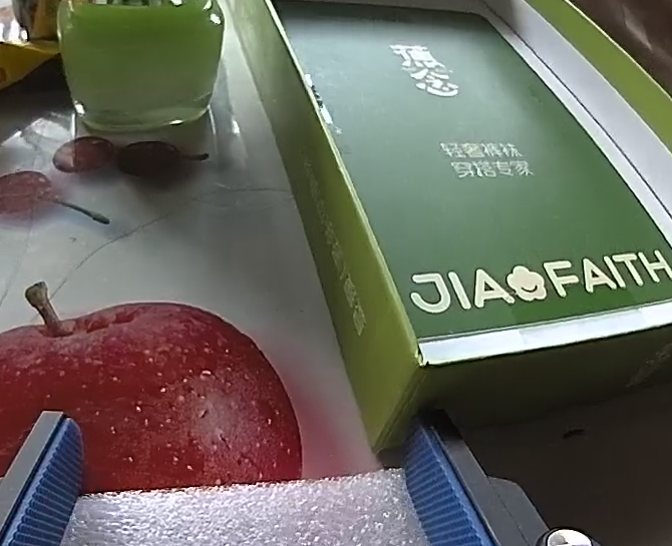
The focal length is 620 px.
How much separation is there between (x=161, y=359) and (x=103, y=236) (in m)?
0.043

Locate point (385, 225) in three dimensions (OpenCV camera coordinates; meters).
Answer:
(0.015, -0.014, 0.182)

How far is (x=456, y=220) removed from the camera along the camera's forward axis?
7.46 inches

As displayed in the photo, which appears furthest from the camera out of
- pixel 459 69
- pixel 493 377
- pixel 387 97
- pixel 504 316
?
pixel 459 69

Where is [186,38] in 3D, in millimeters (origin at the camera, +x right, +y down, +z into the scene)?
(-43, -70, 171)

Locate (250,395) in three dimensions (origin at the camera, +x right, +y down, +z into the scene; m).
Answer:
(-0.019, 0.028, 0.139)

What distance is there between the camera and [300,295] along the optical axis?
6.35 inches

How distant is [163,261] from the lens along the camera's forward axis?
0.160m

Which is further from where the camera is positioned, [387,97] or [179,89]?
[387,97]

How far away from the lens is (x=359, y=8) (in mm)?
279

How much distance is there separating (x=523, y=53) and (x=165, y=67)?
7.21 inches

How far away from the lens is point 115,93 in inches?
6.95

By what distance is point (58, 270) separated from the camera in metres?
0.150

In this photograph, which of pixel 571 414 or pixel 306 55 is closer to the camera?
pixel 571 414

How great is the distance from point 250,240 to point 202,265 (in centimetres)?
1.7

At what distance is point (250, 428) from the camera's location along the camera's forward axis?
134 millimetres

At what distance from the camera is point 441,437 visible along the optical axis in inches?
4.47

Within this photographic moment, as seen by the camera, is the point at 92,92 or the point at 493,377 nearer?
the point at 493,377

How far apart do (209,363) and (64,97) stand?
120mm

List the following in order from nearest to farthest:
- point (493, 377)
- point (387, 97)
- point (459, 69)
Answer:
point (493, 377)
point (387, 97)
point (459, 69)

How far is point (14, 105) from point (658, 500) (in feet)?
0.769

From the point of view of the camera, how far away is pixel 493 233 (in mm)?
189

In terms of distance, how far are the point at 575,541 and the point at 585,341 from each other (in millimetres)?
52
